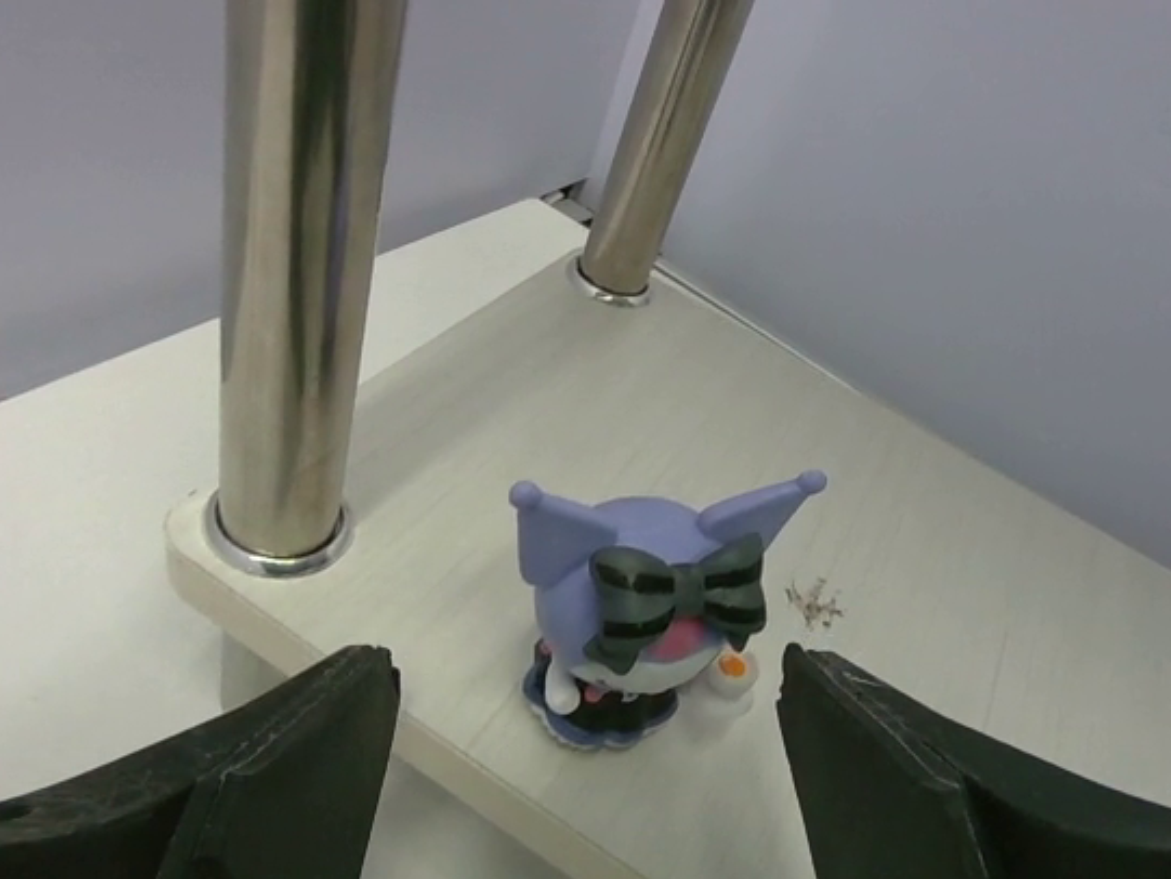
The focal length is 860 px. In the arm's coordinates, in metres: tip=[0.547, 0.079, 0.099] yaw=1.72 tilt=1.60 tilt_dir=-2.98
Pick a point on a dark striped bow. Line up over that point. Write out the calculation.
Dark striped bow: pixel (643, 613)
Spot straight below the gripper: (574, 624)
Offset right in the picture ≈ 0.007 m
Offset up in the picture ≈ -0.007 m
Picture right, in the arm's axes = (cos(yaw), sin(yaw)) = (cos(1.72), sin(1.72)) = (-0.149, 0.989)
Picture up, in the arm's axes = (-sin(yaw), cos(yaw)) = (-0.989, -0.149)
Move = offset right × picture right + offset up × picture up = 0.007 × (-0.149, 0.989) + (-0.007) × (-0.989, -0.149) = (0.006, 0.008) m
Target = tip + move = (0.547, 0.079) + (0.006, 0.008) = (0.553, 0.087) m
Length of the move = √(0.006² + 0.008²) = 0.010 m
Lined up before moving (within 0.02 m)? 0.010 < 0.02, so yes
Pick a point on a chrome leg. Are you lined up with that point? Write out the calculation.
Chrome leg: pixel (297, 284)
Spot straight below the gripper: (574, 624)
Offset right in the picture ≈ -0.056 m
Offset up in the picture ≈ 0.034 m
Picture right, in the arm's axes = (cos(yaw), sin(yaw)) = (cos(1.72), sin(1.72)) = (-0.149, 0.989)
Picture up, in the arm's axes = (-sin(yaw), cos(yaw)) = (-0.989, -0.149)
Move = offset right × picture right + offset up × picture up = -0.056 × (-0.149, 0.989) + 0.034 × (-0.989, -0.149) = (-0.025, -0.060) m
Target = tip + move = (0.547, 0.079) + (-0.025, -0.060) = (0.522, 0.019) m
Length of the move = √((-0.025)² + (-0.060)²) = 0.065 m
Lined up (within 0.02 m)? 0.065 ≥ 0.02, so no
